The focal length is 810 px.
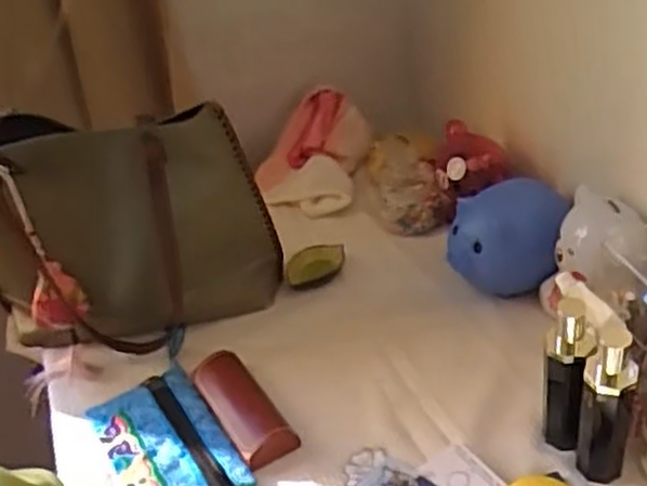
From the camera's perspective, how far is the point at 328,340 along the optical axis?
98.3 centimetres

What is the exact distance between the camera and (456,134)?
1.101 meters

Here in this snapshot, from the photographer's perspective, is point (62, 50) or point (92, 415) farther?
point (62, 50)

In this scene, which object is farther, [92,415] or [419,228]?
[419,228]

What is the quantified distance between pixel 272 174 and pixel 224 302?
0.864 ft

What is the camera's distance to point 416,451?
32.12 inches

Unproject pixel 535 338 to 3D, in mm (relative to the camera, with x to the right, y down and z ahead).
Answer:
(250, 113, 934)

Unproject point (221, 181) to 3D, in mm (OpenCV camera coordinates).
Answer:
(-113, -69, 935)

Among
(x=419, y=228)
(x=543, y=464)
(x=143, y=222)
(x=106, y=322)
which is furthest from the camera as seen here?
(x=419, y=228)

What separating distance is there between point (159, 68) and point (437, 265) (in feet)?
1.474

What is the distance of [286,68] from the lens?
4.879 feet

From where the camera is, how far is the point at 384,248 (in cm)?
111.0

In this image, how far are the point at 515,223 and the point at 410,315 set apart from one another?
0.174m

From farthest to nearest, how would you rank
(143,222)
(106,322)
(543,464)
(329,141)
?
(329,141)
(106,322)
(143,222)
(543,464)

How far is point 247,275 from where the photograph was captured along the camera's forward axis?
1060 mm

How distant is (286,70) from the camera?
1.492 metres

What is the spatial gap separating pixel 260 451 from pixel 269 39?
2.716 ft

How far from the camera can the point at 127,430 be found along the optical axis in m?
0.892

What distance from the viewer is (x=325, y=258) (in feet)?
3.477

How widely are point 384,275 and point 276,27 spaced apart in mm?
540

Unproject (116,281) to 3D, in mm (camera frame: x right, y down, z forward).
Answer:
(-237, 46, 971)

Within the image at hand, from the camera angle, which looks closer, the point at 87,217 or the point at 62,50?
the point at 87,217

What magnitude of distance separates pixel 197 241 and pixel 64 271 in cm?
15.6
